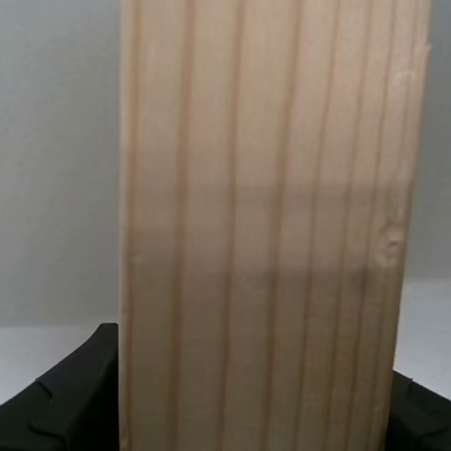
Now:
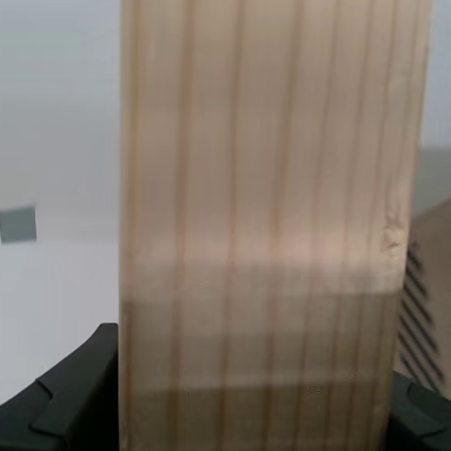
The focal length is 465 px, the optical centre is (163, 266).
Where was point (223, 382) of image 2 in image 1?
moved
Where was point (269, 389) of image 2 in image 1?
moved
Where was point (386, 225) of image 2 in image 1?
moved
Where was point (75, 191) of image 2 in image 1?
out of view
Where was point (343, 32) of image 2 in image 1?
moved
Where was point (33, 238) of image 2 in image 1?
out of view
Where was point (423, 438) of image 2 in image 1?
on the gripper
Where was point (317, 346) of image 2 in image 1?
moved
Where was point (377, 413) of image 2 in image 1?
on the gripper
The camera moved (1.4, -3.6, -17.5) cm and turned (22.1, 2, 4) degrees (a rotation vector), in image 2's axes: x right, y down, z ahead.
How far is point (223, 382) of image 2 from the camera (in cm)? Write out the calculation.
Match in image 1: it moved, so can't triangulate
Depth ≈ 6.8 cm
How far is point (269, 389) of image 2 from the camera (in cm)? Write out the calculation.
Match in image 1: it moved, so can't triangulate
Depth ≈ 6.9 cm
